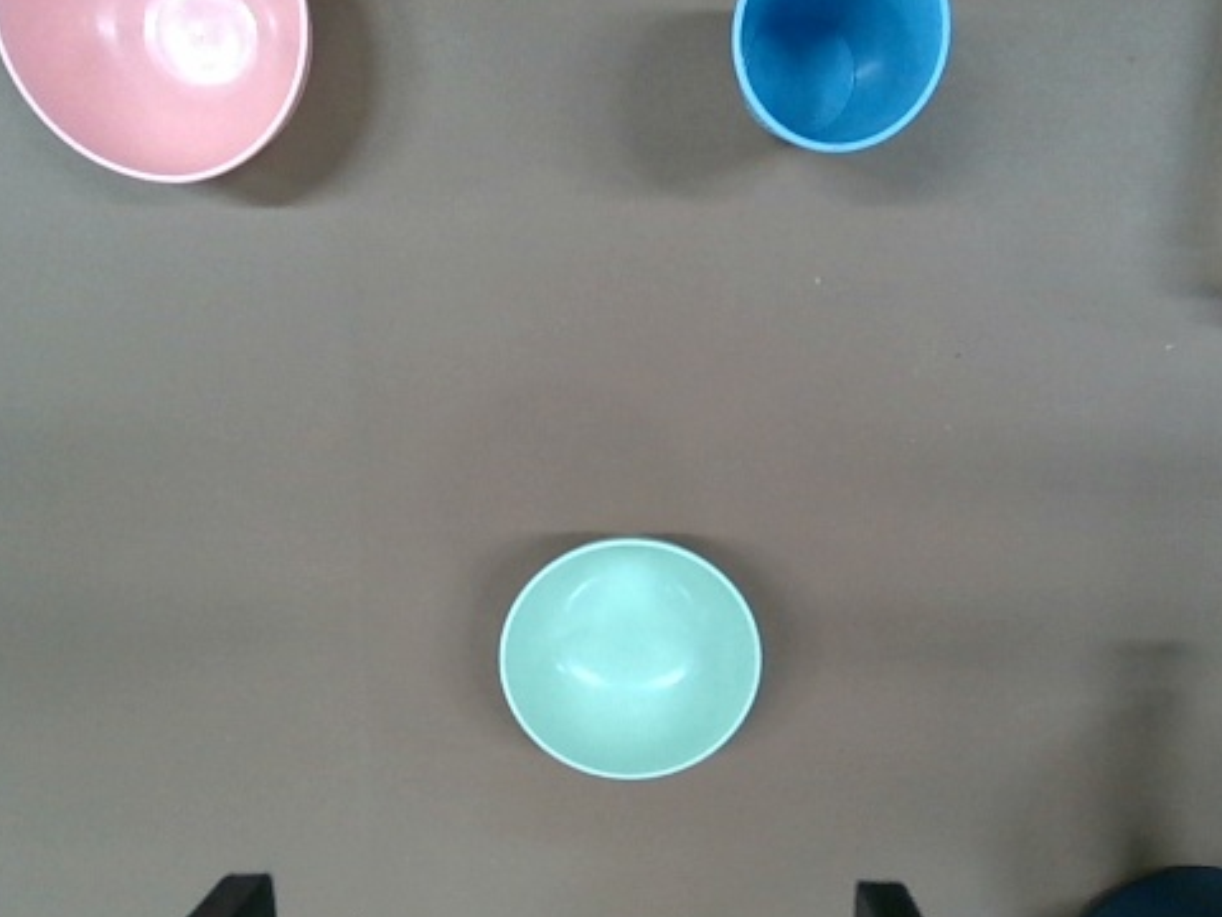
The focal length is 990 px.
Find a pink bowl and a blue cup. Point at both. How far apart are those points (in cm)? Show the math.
Pink bowl: pixel (156, 46), depth ≈ 46.4 cm
Blue cup: pixel (844, 8), depth ≈ 44.5 cm
Difference across the image ≈ 32.4 cm
Depth difference = 46.4 - 44.5 = 1.9 cm
Distance = √(difference across the image² + depth difference²) = √(32.4² + 1.9²) = 32.5 cm
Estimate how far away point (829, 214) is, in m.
0.499
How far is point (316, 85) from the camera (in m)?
0.480
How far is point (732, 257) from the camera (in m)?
0.505
